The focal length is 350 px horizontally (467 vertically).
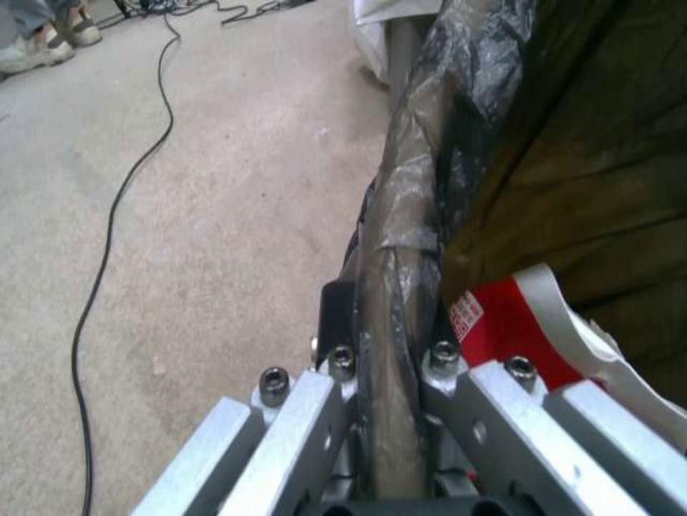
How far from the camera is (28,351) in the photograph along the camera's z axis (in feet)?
1.833

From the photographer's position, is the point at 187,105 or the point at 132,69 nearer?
the point at 187,105

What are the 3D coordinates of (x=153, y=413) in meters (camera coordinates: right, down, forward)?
(-0.262, 0.157, 0.479)

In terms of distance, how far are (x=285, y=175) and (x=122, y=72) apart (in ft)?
2.878

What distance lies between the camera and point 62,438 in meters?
0.469

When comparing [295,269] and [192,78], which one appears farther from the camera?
[192,78]

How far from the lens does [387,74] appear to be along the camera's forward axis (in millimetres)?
819

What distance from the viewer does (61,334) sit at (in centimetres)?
57.2

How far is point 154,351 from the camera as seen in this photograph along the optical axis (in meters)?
0.536

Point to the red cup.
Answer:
(501, 330)

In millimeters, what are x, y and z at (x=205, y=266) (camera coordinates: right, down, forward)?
(-249, 6, 631)

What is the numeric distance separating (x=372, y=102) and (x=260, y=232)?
1.406 feet

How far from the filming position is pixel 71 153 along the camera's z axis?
3.047 ft

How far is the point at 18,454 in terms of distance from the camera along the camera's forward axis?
462mm

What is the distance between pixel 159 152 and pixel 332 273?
0.579m

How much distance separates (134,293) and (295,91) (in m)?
0.606

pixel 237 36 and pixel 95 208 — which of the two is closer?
pixel 95 208
